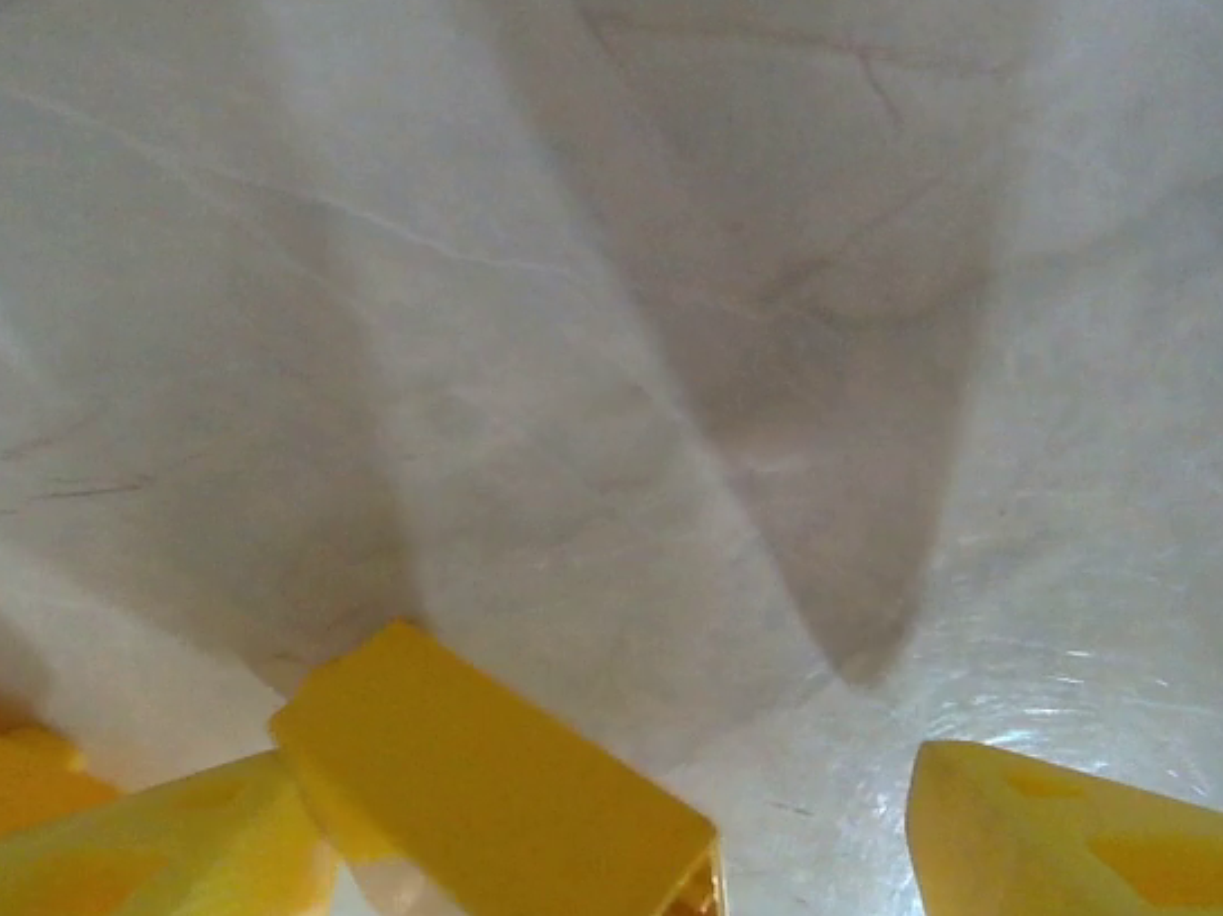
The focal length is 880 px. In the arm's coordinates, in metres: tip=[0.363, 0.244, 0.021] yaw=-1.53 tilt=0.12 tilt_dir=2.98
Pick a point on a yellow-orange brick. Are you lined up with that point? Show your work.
Yellow-orange brick: pixel (494, 802)
Where the gripper would land: (621, 748)
Error right in the picture ≈ -0.010 m
Error up in the picture ≈ 0.016 m, after correcting for the viewing angle (in raw pixels, the point is below the landing spot)
Picture right, in the arm's axes = (cos(yaw), sin(yaw)) = (cos(-1.53), sin(-1.53)) = (0.041, -0.999)
Picture up, in the arm's axes = (-sin(yaw), cos(yaw)) = (0.999, 0.041)
Move = error right * picture right + error up * picture up = -0.010 * (0.041, -0.999) + 0.016 * (0.999, 0.041) = (0.016, 0.011) m
New position = tip + move = (0.363, 0.244) + (0.016, 0.011) = (0.379, 0.255) m
Length of the move = sqrt(0.016^2 + 0.011^2) = 0.019 m
Lined up (within 0.02 m)? 0.019 < 0.02, so yes
